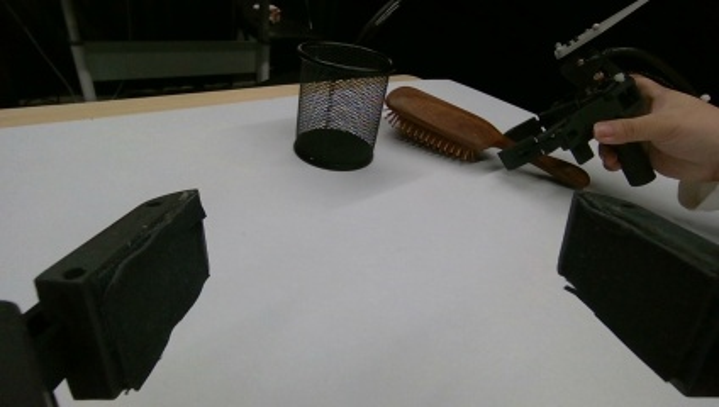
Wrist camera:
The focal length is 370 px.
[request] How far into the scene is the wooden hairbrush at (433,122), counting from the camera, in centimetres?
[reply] Around 39.7 cm.
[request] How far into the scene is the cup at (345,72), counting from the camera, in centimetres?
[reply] Around 30.0 cm.
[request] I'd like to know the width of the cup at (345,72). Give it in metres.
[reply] I'd say 0.074 m.
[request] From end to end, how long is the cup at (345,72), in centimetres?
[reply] Around 12.6 cm, longest side.
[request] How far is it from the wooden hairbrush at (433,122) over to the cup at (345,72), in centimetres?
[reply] 13.4 cm or so.
